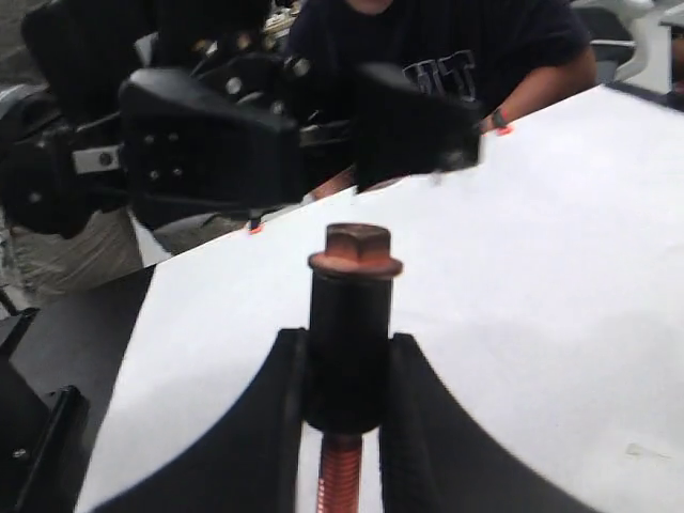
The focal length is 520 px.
The spot at pixel (382, 125) lies at a distance from the copper bolt near (355, 248) of about 6 centimeters.
In the real scene, the spot at pixel (297, 92) and the black sleeve near (346, 316) are separated by 9 centimeters, point to point.
In this image, the spot at pixel (590, 274) is behind the black sleeve near (346, 316) by roughly 27 centimeters.
The camera depth at the copper bolt near (355, 248) is 11 centimeters.
A string stretched from the spot at pixel (667, 182) to the spot at pixel (269, 197) would measure 39 centimeters.
As far as I can tell, the spot at pixel (269, 197) is 16 centimeters from the camera.
The distance between the camera and the spot at pixel (297, 92) comes out to 17 centimeters.
